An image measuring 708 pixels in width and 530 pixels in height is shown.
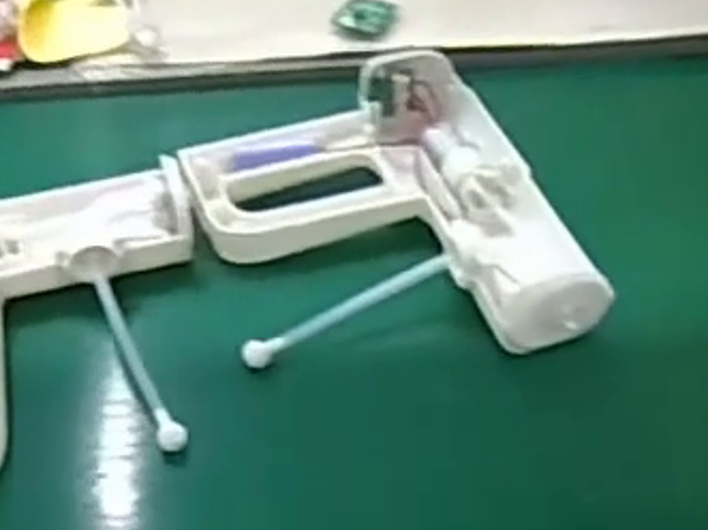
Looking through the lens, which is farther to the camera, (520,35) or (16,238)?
(520,35)

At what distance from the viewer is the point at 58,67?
80.8 centimetres

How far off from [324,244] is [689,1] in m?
0.33

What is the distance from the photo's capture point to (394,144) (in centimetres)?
72.7

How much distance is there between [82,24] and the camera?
821 millimetres

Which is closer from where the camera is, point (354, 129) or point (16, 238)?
point (16, 238)

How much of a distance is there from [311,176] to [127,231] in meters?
0.12

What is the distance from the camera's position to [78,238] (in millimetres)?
663

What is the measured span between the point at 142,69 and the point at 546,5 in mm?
283

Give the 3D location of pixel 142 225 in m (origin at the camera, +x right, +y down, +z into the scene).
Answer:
(-0.120, -0.022, 0.675)

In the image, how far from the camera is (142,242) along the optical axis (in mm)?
668

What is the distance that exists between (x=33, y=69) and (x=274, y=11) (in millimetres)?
170

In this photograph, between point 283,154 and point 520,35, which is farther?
point 520,35

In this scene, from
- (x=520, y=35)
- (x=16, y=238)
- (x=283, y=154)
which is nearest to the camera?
(x=16, y=238)

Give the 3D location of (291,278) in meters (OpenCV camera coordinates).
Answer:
(-0.037, 0.008, 0.712)

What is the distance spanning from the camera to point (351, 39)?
2.683ft

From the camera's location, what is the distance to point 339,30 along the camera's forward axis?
82.0cm

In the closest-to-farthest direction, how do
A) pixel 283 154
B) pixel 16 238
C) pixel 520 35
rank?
1. pixel 16 238
2. pixel 283 154
3. pixel 520 35

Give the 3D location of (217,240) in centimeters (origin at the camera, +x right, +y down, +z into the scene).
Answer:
(-8.0, -1.4, 69.5)

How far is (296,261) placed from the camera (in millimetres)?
707

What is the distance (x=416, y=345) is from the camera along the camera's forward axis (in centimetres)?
70.3

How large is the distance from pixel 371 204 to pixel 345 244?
33mm

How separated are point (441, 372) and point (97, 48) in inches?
12.85
